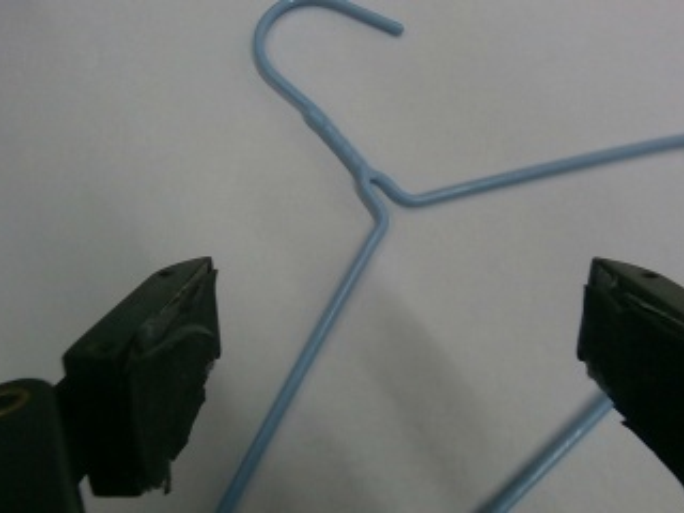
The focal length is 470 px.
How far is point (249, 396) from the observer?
0.520 feet

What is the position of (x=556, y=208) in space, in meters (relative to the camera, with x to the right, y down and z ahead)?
(0.085, -0.019, 0.180)

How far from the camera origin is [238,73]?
0.611ft

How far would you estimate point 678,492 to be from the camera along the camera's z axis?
157 millimetres

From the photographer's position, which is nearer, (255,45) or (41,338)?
(41,338)

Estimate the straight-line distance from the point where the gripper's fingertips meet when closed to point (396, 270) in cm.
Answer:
6.0

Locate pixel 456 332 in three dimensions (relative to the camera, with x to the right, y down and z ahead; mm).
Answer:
(41, 27, 167)

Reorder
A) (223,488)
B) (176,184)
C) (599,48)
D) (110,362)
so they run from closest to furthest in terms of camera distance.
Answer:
(110,362)
(223,488)
(176,184)
(599,48)

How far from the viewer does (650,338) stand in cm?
7.1

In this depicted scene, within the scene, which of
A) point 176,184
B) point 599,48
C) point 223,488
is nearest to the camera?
point 223,488

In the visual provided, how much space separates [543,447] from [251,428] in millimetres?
101

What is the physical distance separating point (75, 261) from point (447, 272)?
133 millimetres

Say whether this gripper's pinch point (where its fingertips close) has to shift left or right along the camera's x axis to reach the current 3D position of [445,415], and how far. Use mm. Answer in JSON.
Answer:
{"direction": "right", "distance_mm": 23}

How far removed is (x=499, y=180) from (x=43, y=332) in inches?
6.81

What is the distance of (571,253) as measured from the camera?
0.176m

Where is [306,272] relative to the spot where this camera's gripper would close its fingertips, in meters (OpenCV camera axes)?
(-0.025, -0.001, 0.057)

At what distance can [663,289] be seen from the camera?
7.4 centimetres

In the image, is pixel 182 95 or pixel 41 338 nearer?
pixel 41 338

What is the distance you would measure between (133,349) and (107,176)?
127 mm

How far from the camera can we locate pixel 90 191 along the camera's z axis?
172 millimetres

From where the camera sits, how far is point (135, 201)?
0.172 metres

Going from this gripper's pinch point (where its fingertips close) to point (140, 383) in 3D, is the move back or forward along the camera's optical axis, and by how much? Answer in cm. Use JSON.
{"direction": "back", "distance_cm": 4.4}

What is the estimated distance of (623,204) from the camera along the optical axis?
182 mm

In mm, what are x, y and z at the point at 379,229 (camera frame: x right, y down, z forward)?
(14, -10, 173)

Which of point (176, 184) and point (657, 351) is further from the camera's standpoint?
point (176, 184)

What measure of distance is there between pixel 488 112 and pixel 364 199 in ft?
0.213
